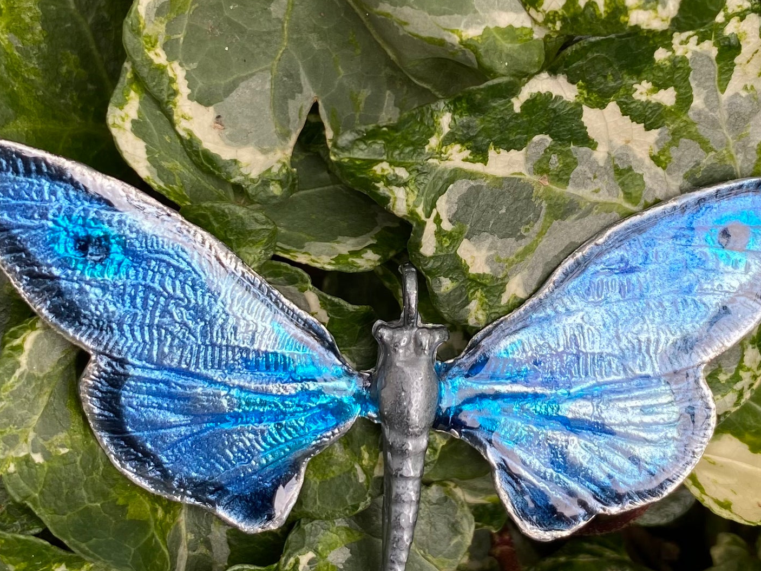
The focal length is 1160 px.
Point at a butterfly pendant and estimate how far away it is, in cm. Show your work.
Position in the image: (292, 385)
Edge pixels: (34, 308), (753, 326)
Size in the image = √((753 - 34)² + (326 - 308)²) = 719 px
True size ≈ 7.1 cm
Depth = focal length · true size / size in the image = 1160 · 7.1 / 719 = 11.5 cm
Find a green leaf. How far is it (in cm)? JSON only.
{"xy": [104, 515], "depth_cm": 11.5}
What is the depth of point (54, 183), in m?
0.103
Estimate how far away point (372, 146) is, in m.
0.107
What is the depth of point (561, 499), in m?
0.121
